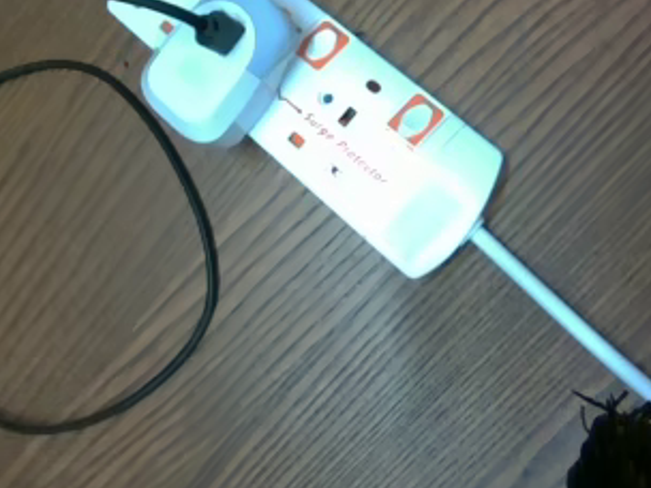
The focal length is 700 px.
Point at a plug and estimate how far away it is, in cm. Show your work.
Pixel: (217, 67)
Opposite edges: (171, 126), (275, 4)
Size in pixels = sqrt((275 - 171)^2 + (126 - 4)^2) = 160 px
Real size: about 6.7 cm
Depth = focal length * real size / size in pixels = 700 * 6.7 / 160 = 29.3 cm
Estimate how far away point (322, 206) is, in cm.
33.3
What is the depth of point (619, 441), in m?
0.086
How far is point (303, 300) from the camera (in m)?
0.333
